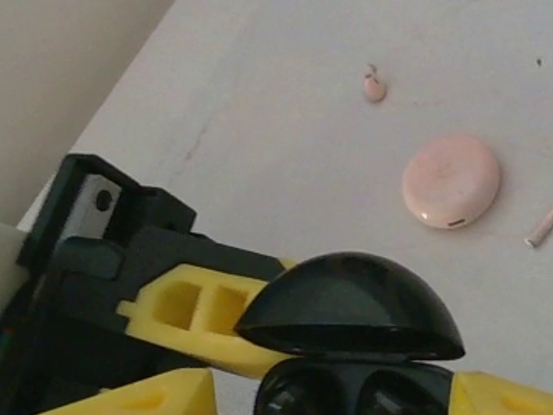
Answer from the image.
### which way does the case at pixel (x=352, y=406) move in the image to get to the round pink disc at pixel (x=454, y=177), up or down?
Up.

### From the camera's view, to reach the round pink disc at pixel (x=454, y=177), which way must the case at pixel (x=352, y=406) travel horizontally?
Right.

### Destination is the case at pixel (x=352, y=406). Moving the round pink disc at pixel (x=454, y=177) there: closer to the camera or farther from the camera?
Closer.

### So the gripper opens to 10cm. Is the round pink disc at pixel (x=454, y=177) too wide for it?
No.

